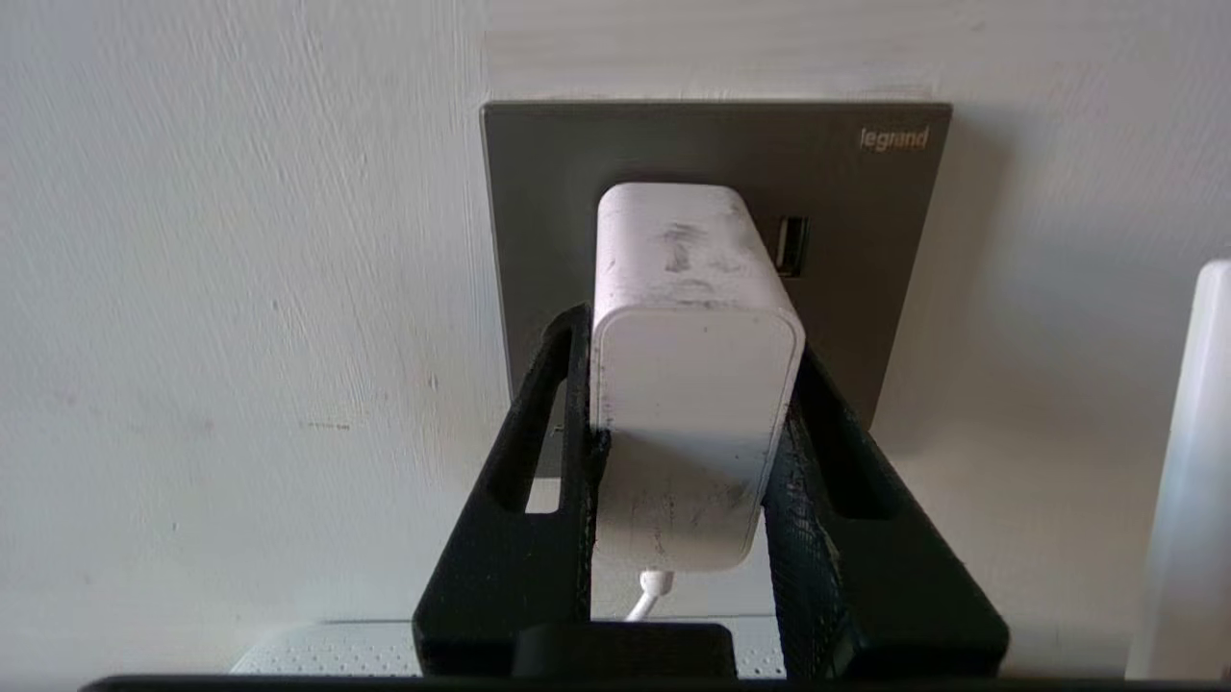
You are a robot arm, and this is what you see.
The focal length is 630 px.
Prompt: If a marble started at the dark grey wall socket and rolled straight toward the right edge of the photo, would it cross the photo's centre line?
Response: No.

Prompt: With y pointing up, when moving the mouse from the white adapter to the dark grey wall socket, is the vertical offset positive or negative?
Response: Positive.

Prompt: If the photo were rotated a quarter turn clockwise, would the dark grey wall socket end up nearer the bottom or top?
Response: Bottom.

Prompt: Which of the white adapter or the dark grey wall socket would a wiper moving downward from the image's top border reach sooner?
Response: The dark grey wall socket.

